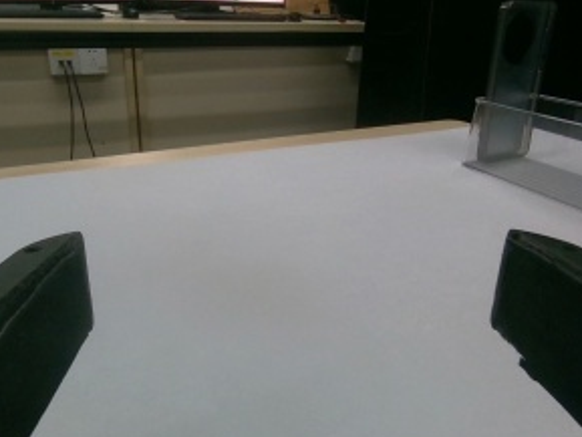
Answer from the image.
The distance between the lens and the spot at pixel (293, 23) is 157.0 centimetres.
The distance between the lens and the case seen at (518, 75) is 48.9 centimetres.
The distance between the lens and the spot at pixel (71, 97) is 130.3 centimetres.
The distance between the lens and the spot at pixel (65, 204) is 34.6 centimetres.
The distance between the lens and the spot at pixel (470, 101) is 141.2 centimetres.
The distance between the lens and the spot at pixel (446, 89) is 147.9 centimetres.
